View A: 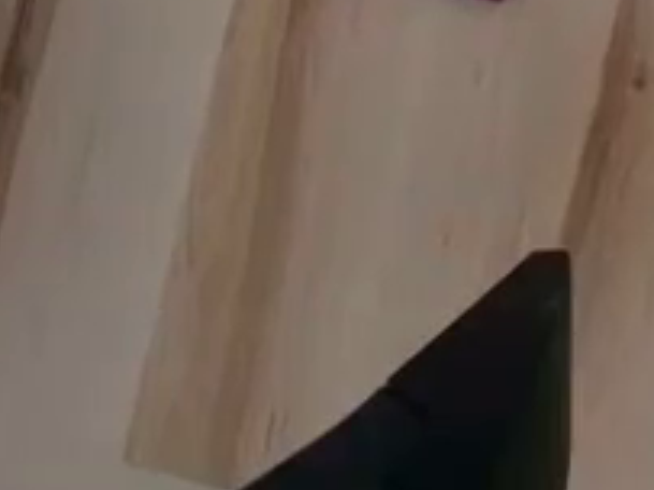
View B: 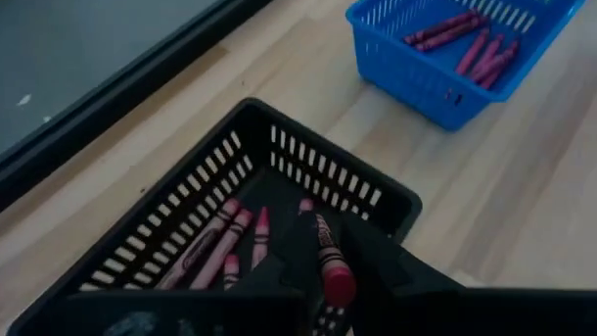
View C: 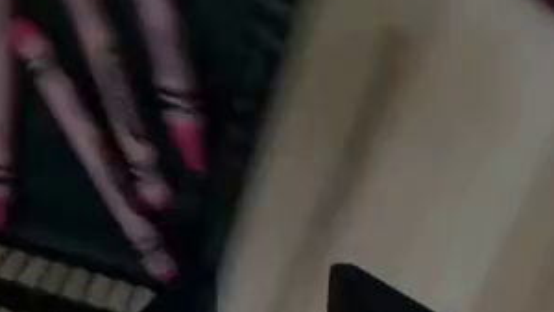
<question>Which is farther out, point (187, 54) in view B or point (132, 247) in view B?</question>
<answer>point (187, 54) in view B</answer>
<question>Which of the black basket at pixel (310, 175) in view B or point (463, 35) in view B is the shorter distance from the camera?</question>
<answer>the black basket at pixel (310, 175) in view B</answer>
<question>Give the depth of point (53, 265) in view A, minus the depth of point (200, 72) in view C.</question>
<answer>12.0 cm</answer>
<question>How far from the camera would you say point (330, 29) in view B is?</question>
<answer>28.6 cm</answer>
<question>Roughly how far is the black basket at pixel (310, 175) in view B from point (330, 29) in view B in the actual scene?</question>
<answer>16.3 cm</answer>
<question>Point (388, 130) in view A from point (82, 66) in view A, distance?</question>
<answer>7.8 cm</answer>
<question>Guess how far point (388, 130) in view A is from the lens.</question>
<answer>26.2 cm</answer>
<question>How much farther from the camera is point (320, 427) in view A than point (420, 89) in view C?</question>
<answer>10.7 cm</answer>
